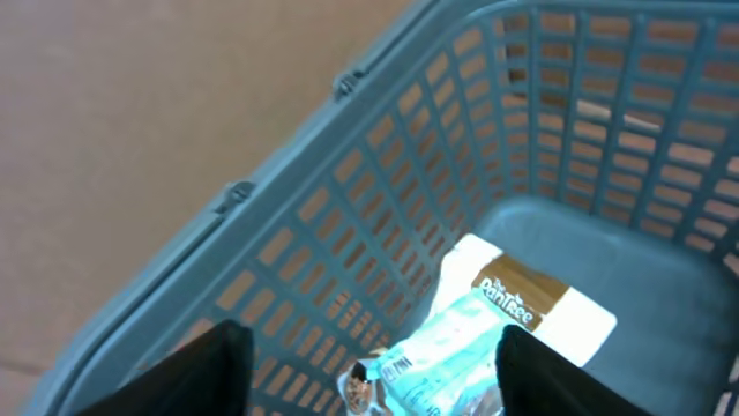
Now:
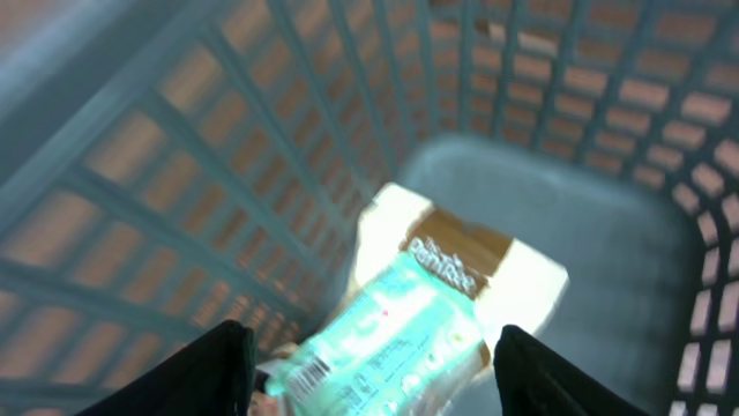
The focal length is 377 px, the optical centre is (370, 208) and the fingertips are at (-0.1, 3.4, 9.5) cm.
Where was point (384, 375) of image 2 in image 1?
[453, 373]
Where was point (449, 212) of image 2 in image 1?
[516, 260]
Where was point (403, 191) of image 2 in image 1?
[479, 240]
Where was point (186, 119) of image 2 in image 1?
[341, 188]
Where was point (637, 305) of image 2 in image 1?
[684, 355]
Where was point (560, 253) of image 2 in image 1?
[613, 303]
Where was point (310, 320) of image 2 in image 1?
[399, 332]
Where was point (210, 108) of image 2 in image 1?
[354, 180]
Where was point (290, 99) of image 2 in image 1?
[400, 173]
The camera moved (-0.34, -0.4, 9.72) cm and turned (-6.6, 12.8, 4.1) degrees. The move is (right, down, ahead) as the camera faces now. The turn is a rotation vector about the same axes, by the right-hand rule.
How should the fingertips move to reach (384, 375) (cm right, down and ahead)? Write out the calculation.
Same point in image 1: (453, 373)
Lens distortion: small
Corrected for the turn = (453, 373) rotated by (6.6, -12.8, -4.1) degrees = (375, 317)
Parallax in y = 317 - 375 = -58 px
Pixels from centre = 317 - 208 = 109 px
Depth = (focal length * move down - pixels from centre * move ahead) / parallax = (377 * (-0.4) - 109 * 9.72) / (-58) = (-150.8 - 1059.48) / (-58) = -1210.28 / (-58) = 20.9 cm
Right of the camera = (x - centre x) * depth / focal length = (384 - 370) * 20.9 / 377 = 0.8 cm
Down from the camera = (y - centre y) * depth / focal length = (375 - 208) * 20.9 / 377 = 9.3 cm
From the fingertips = (right, down, depth) - fingertips = (0.8, 9.3, 20.9) - (-0.1, 3.4, 9.5) = (0.9, 5.9, 11.4) cm
Between the fingers? no
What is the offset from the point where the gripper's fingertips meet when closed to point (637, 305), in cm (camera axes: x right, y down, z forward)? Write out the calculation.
Same point in image 1: (684, 355)
Lens distortion: small
Corrected for the turn = (684, 355) rotated by (6.6, -12.8, -4.1) degrees = (561, 274)
Parallax in x = 561 - 637 = -76 px
Pixels from centre = 561 - 370 = 191 px
Depth = (focal length * move right - pixels from centre * move ahead) / parallax = (377 * (-0.34) - 191 * 9.72) / (-76) = (-128.18 - 1856.52) / (-76) = -1984.7 / (-76) = 26.1 cm
Right of the camera ≈ 18.8 cm
Down from the camera ≈ 6.8 cm
From the fingertips = (right, down, depth) - fingertips = (18.8, 6.8, 26.1) - (-0.1, 3.4, 9.5) = (18.9, 3.4, 16.6) cm
Between the fingers? no
